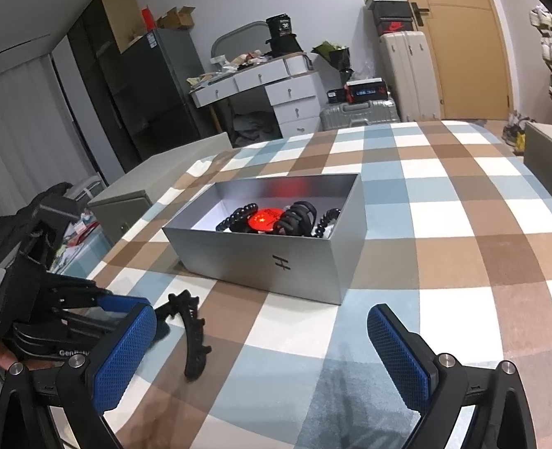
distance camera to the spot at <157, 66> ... 1.64 metres
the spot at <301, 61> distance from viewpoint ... 1.48 metres
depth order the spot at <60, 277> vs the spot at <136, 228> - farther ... The spot at <136, 228>
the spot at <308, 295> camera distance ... 0.19 metres
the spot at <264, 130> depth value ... 1.99 metres
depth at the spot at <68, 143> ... 2.36 metres
